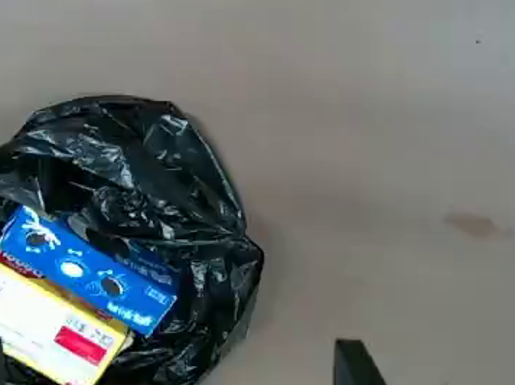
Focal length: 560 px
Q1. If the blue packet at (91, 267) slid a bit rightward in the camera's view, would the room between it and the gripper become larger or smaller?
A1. smaller

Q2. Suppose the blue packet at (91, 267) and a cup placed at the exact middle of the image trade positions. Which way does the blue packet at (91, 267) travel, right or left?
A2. right

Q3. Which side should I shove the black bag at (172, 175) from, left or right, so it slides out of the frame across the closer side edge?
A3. right

